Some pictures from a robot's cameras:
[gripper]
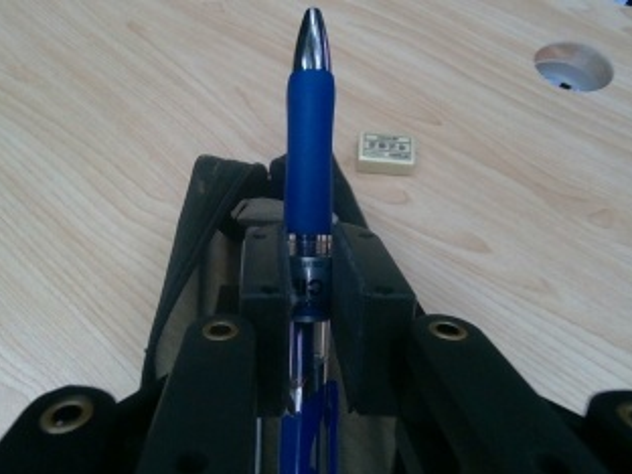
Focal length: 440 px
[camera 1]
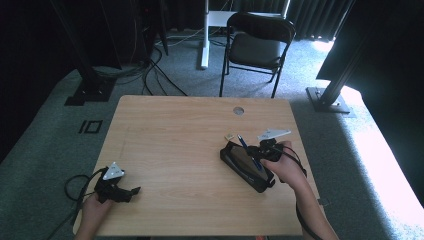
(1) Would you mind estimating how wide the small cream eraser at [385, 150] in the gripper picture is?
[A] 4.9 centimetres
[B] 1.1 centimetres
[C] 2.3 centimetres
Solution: [C]
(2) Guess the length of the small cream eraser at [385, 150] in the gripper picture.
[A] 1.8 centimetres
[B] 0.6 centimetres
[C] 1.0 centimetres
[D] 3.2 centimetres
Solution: [D]
